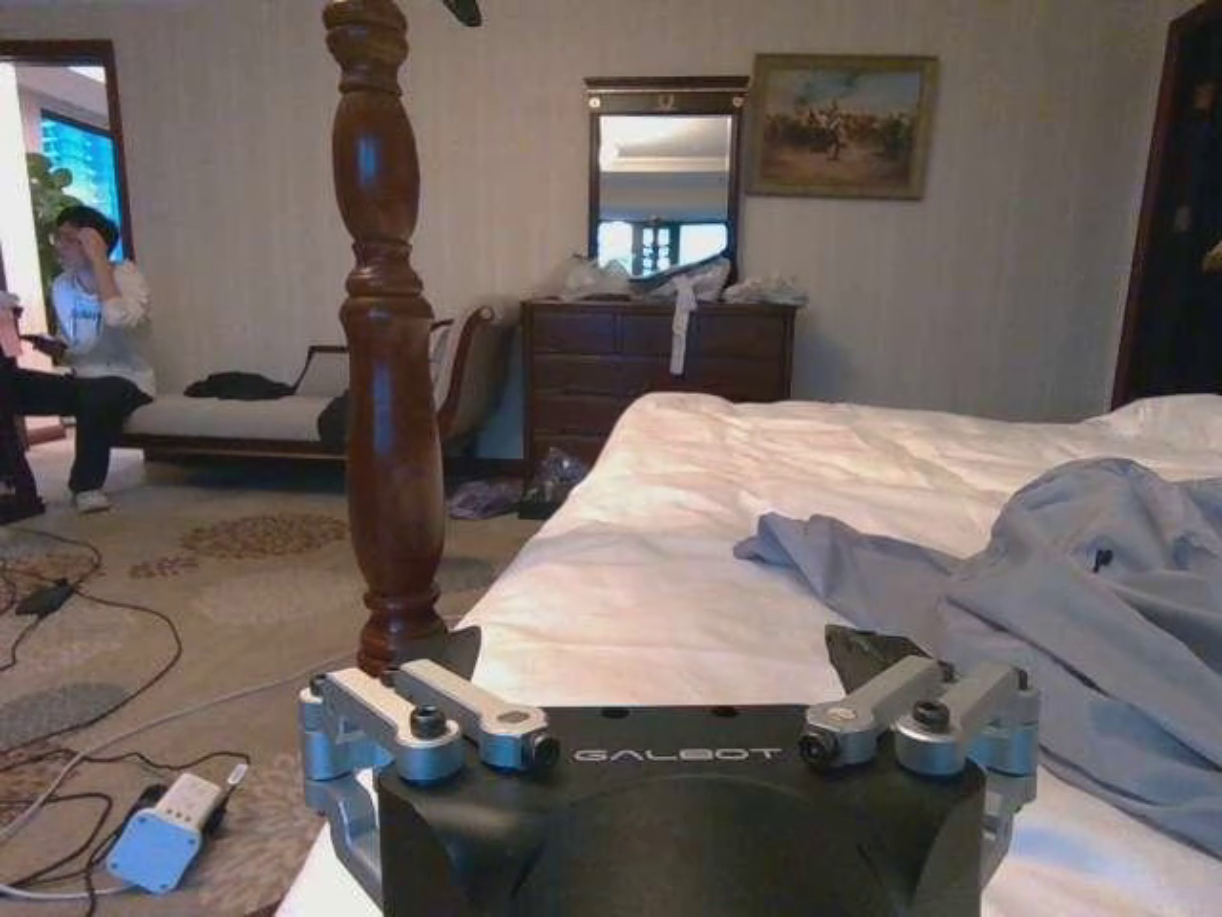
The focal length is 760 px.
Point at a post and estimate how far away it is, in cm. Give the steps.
Location: (386, 344)
Endpoints: (346, 339), (428, 334)
Size in pixels = √((428 − 346)² + (339 − 334)²) = 82 px
Physical size ≈ 7.7 cm
Depth = focal length × physical size / size in pixels = 760 × 7.7 / 82 = 71.4 cm
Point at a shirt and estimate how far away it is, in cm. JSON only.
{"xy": [1070, 595], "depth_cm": 39.7}
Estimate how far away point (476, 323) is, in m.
3.014
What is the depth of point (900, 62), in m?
3.361
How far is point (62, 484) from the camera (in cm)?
333.5
